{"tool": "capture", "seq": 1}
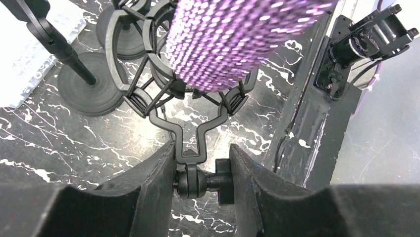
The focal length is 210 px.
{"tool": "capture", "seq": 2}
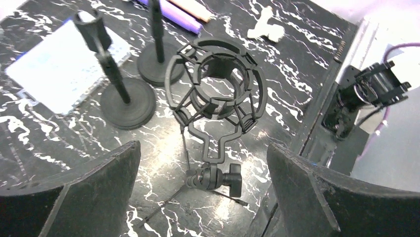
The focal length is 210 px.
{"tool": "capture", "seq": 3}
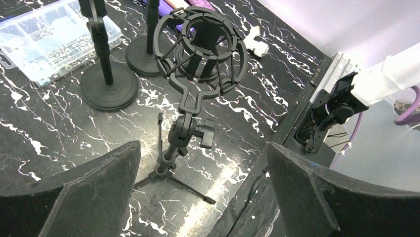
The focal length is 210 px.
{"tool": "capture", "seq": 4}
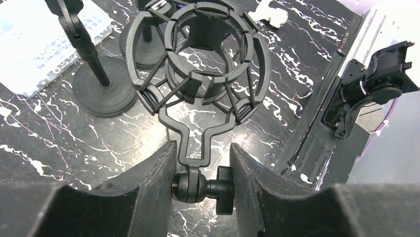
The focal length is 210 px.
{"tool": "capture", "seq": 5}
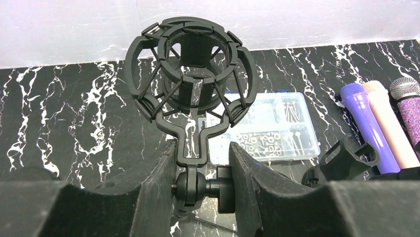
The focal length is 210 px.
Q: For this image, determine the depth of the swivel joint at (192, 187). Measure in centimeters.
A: 11.9 cm
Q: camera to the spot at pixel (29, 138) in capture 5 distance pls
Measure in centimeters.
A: 39.6 cm
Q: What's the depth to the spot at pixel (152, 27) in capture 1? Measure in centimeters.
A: 12.3 cm
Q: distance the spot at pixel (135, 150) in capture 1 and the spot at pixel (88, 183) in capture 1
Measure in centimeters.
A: 9.4 cm
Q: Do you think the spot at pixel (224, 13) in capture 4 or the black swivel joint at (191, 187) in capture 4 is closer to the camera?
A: the black swivel joint at (191, 187) in capture 4
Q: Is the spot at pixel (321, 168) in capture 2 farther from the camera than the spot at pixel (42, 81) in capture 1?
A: no
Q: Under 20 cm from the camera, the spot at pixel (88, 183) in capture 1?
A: no
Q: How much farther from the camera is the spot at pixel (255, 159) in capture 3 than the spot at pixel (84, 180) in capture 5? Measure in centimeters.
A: 11.4 cm
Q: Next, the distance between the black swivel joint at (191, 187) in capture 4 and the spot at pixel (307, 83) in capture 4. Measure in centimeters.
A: 45.6 cm
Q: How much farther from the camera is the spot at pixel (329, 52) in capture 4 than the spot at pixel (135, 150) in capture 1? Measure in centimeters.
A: 14.1 cm
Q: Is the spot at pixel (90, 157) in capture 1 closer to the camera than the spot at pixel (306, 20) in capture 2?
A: yes
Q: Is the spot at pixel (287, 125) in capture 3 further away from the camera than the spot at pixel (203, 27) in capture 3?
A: yes
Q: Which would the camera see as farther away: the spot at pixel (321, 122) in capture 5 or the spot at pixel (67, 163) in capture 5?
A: the spot at pixel (321, 122) in capture 5
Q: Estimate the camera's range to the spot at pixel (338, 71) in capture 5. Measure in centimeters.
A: 52.6 cm
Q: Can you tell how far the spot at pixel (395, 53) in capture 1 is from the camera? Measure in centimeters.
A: 36.3 cm
